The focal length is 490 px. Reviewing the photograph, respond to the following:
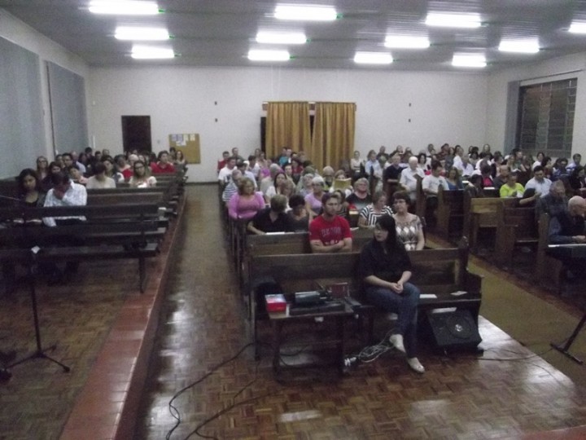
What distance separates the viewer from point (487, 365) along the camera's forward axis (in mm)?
3562

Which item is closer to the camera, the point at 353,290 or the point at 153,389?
the point at 153,389

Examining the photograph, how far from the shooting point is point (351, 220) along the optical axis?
5906mm

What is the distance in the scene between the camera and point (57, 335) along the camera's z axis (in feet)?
11.7

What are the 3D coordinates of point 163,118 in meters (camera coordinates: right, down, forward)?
(-3.91, -3.07, 14.75)

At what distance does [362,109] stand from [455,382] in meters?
13.2

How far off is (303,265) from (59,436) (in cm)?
208

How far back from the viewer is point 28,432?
7.97 feet

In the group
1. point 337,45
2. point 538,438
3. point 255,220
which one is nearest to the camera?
point 538,438

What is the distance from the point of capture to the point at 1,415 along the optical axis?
8.46 ft

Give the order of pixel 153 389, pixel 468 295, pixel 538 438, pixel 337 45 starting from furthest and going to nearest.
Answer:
pixel 337 45
pixel 468 295
pixel 153 389
pixel 538 438

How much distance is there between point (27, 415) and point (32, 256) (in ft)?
3.68

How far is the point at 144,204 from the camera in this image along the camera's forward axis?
4504mm

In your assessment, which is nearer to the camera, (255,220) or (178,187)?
(255,220)

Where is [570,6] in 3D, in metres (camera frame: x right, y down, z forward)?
(4.31, -3.30, 7.54)

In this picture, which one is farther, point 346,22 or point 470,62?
point 470,62

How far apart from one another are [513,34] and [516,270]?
232 inches

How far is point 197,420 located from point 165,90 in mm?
13234

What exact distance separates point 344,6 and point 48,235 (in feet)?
18.4

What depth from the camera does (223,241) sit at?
751cm

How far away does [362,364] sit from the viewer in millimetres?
3576

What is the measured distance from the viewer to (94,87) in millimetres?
14305

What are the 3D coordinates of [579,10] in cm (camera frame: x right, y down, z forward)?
(456, -333, 773)
